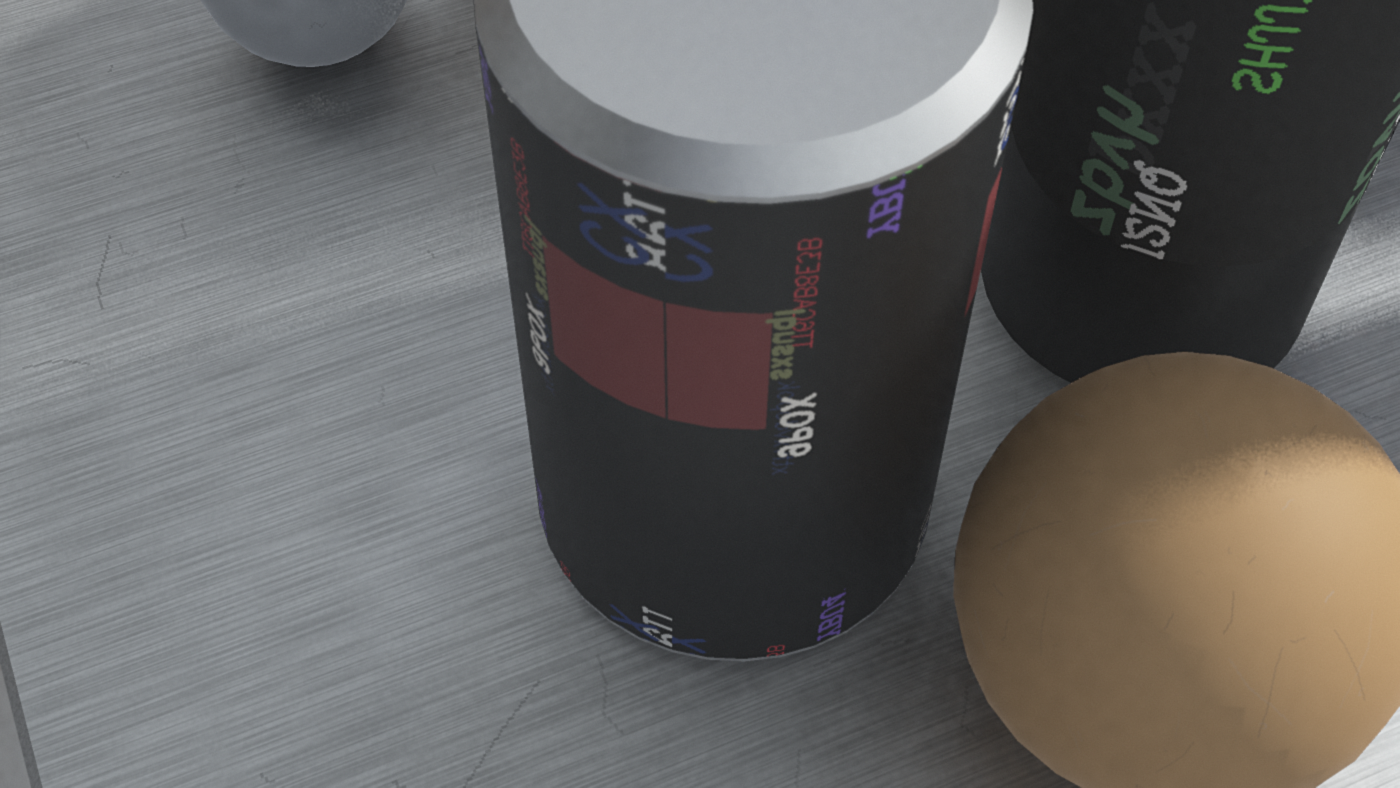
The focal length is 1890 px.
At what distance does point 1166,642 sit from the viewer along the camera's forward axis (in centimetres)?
24.3

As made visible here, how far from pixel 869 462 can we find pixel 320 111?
16.1 cm

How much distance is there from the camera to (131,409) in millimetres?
331

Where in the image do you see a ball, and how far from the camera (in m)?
(1185, 579), 0.242 m

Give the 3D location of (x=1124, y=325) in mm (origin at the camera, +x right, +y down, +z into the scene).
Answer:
(71, -11, 316)

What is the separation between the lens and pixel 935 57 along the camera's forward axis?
21.1cm

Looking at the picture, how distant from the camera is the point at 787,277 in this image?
21.7 centimetres

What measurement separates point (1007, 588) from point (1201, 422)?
0.112 feet

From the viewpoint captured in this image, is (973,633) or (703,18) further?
(973,633)

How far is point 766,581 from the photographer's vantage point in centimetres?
27.8

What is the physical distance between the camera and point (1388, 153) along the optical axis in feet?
1.198

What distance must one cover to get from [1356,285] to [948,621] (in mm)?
106

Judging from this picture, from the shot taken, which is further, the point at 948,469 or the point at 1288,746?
the point at 948,469

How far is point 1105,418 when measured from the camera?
0.257 meters

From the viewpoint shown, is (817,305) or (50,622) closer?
(817,305)

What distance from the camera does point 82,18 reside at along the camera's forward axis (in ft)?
1.259

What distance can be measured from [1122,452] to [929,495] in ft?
0.156

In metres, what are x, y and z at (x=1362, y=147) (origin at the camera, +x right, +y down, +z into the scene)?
(0.100, -0.037, 0.284)
